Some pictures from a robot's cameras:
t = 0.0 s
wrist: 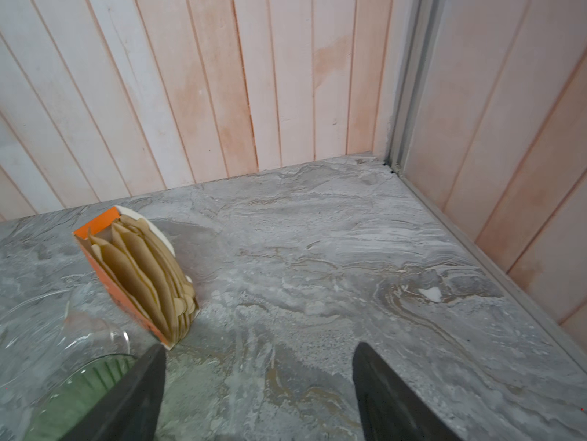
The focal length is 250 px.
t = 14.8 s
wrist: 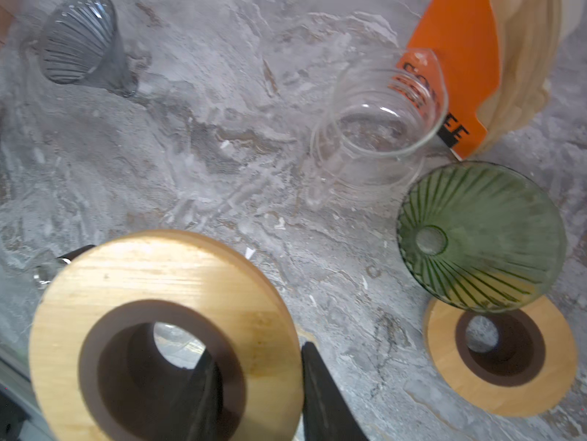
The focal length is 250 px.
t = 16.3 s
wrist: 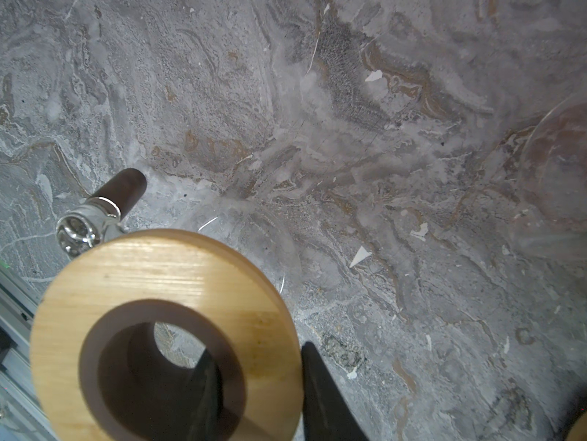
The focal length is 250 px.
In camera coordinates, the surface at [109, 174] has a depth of 0.204 m.
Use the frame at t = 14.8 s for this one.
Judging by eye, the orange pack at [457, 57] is 0.210 m from the camera.
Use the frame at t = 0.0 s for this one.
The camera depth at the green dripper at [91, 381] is 0.175 m.
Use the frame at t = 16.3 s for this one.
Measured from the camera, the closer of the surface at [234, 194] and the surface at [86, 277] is the surface at [86, 277].
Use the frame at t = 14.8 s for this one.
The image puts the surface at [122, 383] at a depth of 0.086 m.
